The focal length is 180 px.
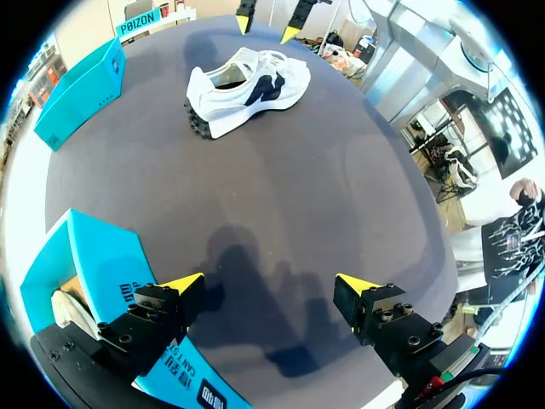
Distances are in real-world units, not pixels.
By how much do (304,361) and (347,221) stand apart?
24.7 centimetres

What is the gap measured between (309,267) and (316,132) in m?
0.251

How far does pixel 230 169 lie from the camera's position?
27.6 cm

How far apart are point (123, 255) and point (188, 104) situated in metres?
0.235

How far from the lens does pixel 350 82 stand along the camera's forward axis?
421 mm

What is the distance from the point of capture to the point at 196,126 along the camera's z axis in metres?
0.272

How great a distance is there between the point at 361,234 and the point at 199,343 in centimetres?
31.6

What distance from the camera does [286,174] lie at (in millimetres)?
289

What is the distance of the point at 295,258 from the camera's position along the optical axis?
254 millimetres

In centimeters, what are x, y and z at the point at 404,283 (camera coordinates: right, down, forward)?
(27.2, 15.3, 27.2)

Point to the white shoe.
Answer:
[248, 89]

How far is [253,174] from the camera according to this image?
0.917ft

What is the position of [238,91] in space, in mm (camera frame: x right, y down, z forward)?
(-49, -177, 228)

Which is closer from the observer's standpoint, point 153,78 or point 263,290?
point 263,290

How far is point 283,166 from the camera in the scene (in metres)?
0.292

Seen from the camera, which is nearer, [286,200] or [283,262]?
[283,262]

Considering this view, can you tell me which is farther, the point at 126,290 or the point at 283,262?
the point at 283,262

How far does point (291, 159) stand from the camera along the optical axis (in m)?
0.299
